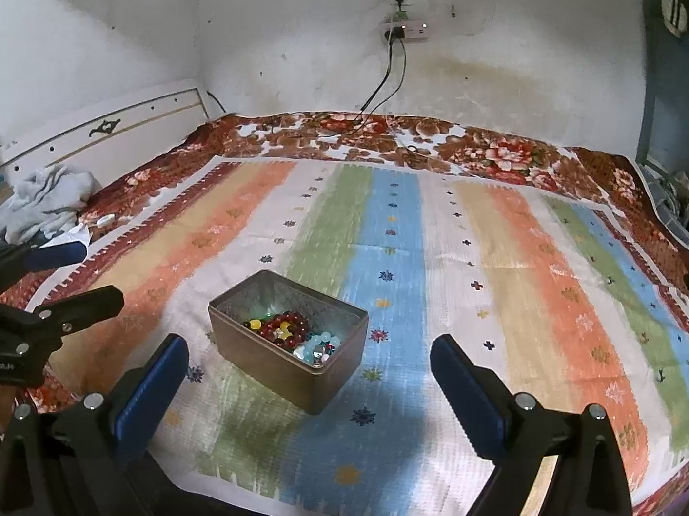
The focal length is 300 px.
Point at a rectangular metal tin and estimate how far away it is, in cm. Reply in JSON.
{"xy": [336, 379], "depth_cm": 26.1}
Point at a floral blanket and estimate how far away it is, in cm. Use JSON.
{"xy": [482, 145], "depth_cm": 88.2}
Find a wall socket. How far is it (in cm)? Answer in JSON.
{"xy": [408, 28], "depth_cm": 83.9}
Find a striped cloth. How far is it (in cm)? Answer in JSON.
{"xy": [506, 306], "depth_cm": 36.1}
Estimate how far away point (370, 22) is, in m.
0.907
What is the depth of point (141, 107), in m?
0.974
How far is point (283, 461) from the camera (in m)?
0.219
